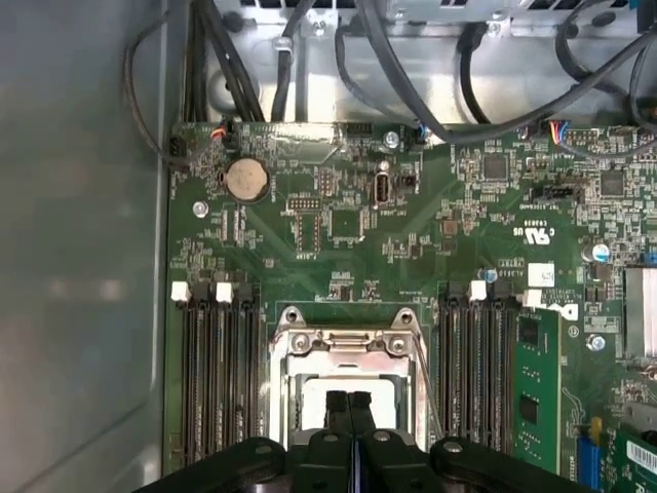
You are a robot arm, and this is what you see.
1. Please tell me the depth of point [232, 314] as seen from the camera. Measure in meters. Tell me briefly.
Around 0.197 metres.
2. how far between point [232, 314] and point [538, 46]
Measure in meters. Tell me briefly.
Roughly 0.215 metres.
3. Estimate depth: point [538, 46]. Measure in meters. Answer in a sentence.
That's 0.218 metres.
4. depth from camera for point [219, 425]
Measure in meters. Tell me briefly.
Roughly 0.196 metres from the viewpoint.
